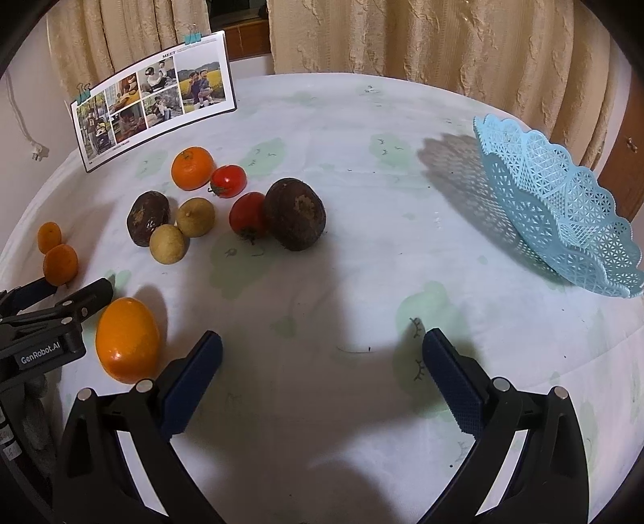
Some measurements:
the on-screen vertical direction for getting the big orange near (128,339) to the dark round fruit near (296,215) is up
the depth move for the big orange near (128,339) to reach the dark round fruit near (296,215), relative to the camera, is farther
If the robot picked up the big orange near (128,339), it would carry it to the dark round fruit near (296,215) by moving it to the right in the frame.
